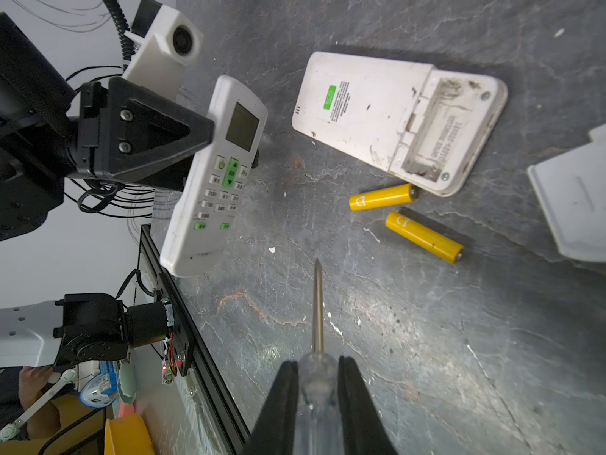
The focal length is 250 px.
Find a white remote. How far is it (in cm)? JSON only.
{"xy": [208, 204], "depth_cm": 19.3}
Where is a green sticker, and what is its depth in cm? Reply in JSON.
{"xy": [332, 87], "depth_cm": 17.6}
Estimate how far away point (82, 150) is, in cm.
18.1
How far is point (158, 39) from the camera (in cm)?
21.0
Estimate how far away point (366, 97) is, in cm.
15.6
